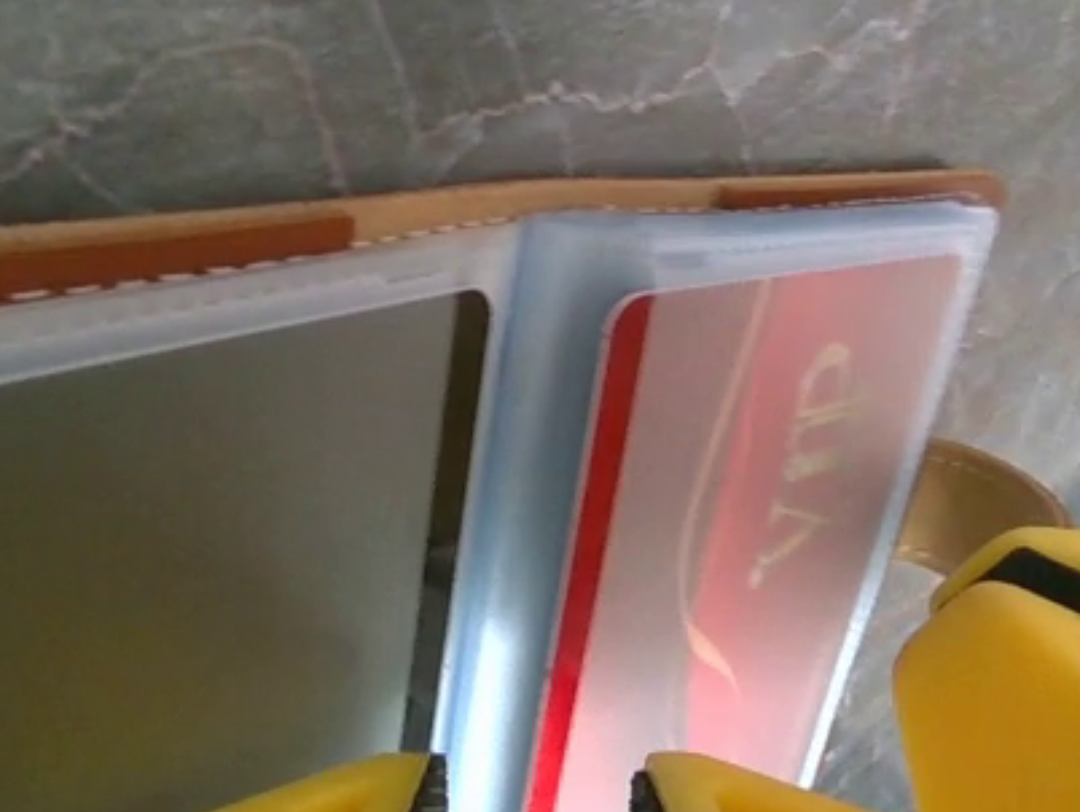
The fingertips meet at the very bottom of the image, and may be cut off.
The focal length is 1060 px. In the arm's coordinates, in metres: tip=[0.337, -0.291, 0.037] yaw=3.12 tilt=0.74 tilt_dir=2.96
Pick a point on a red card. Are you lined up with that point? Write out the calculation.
Red card: at (756, 461)
Spot straight below the gripper: (454, 723)
Offset right in the picture ≈ 0.036 m
Offset up in the picture ≈ 0.016 m
Picture right, in the arm's axes = (cos(yaw), sin(yaw)) = (cos(3.12), sin(3.12)) = (-1.000, 0.022)
Picture up, in the arm's axes = (-sin(yaw), cos(yaw)) = (-0.022, -1.000)
Move = offset right · picture right + offset up · picture up = 0.036 · (-1.000, 0.022) + 0.016 · (-0.022, -1.000) = (-0.036, -0.015) m
Target = tip + move = (0.337, -0.291) + (-0.036, -0.015) = (0.301, -0.306) m
Distance to move = √((-0.036)² + (-0.015)²) = 0.039 m
Lined up (within 0.02 m)? 0.039 ≥ 0.02, so no
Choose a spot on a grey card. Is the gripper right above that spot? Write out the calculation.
Grey card: at (28, 568)
Spot straight below the gripper: (454, 723)
Offset right in the picture ≈ -0.031 m
Offset up in the picture ≈ 0.034 m
Picture right, in the arm's axes = (cos(yaw), sin(yaw)) = (cos(3.12), sin(3.12)) = (-1.000, 0.022)
Picture up, in the arm's axes = (-sin(yaw), cos(yaw)) = (-0.022, -1.000)
Move = offset right · picture right + offset up · picture up = -0.031 · (-1.000, 0.022) + 0.034 · (-0.022, -1.000) = (0.030, -0.035) m
Target = tip + move = (0.337, -0.291) + (0.030, -0.035) = (0.367, -0.326) m
Distance to move = √(0.030² + (-0.035)²) = 0.046 m
Lined up (within 0.02 m)? 0.046 ≥ 0.02, so no
